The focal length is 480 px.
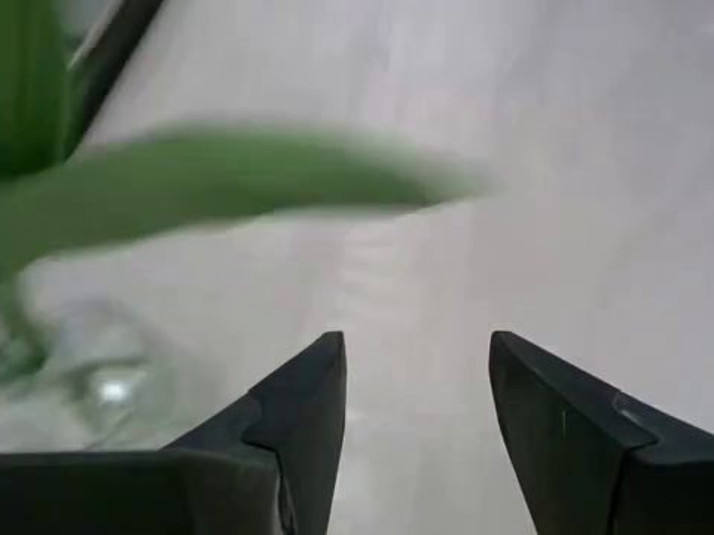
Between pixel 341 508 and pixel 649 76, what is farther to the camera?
pixel 649 76

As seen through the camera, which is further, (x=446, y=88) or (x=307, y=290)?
(x=446, y=88)

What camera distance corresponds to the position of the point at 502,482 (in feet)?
0.774

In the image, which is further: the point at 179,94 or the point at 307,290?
the point at 179,94

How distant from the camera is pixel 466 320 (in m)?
0.273

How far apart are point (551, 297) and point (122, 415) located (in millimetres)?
248

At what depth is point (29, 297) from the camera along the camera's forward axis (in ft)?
0.971

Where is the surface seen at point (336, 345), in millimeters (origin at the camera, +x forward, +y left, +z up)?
(98, 4, -16)

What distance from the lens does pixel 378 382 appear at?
0.262 meters

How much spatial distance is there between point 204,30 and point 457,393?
13.38 inches

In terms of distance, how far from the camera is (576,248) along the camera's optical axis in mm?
288

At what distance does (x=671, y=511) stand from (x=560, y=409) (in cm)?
2.3

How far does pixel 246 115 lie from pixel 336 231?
119 mm

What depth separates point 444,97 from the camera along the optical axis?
34.5 cm

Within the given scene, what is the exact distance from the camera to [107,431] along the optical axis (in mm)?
259

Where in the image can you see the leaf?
[191, 177]

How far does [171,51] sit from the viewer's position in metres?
0.382

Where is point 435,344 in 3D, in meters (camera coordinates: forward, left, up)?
(0.268, -0.044, -0.043)
